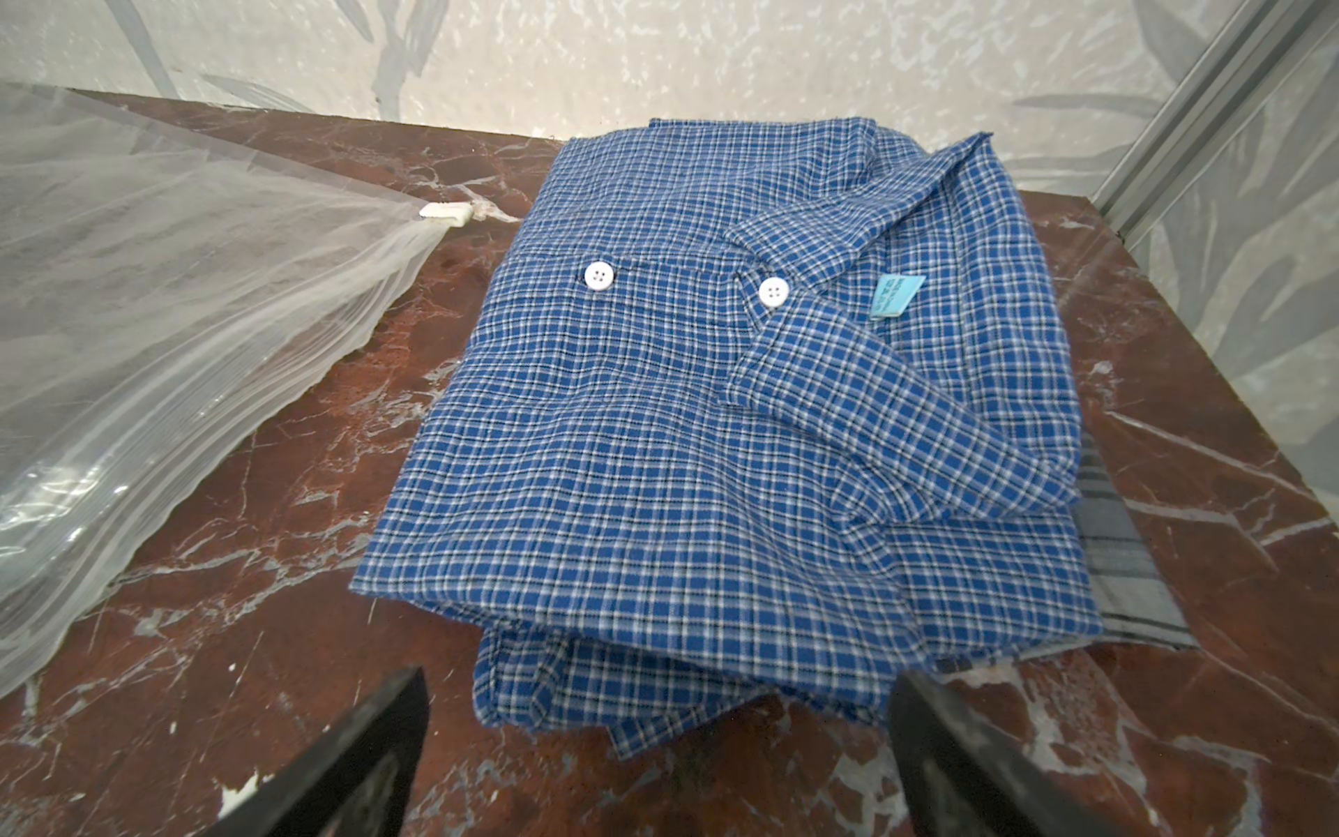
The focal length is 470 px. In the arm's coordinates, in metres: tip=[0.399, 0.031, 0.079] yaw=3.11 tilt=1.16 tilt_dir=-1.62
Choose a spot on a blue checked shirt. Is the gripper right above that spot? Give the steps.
Blue checked shirt: at (722, 498)
Going straight down, the gripper lands at: (654, 722)
Error right in the picture ≈ 0.020 m
Error up in the picture ≈ 0.055 m
Picture right, in the arm's axes = (cos(yaw), sin(yaw)) = (cos(3.11), sin(3.11)) = (-1.000, 0.032)
Picture up, in the arm's axes = (-sin(yaw), cos(yaw)) = (-0.032, -1.000)
Move = error right * picture right + error up * picture up = 0.020 * (-1.000, 0.032) + 0.055 * (-0.032, -1.000) = (-0.022, -0.054) m
Goal = tip + move = (0.399, 0.031) + (-0.022, -0.054) = (0.377, -0.023) m
Distance to move = sqrt((-0.022)^2 + (-0.054)^2) = 0.058 m
Lined up (within 0.02 m)? 0.058 >= 0.02, so no
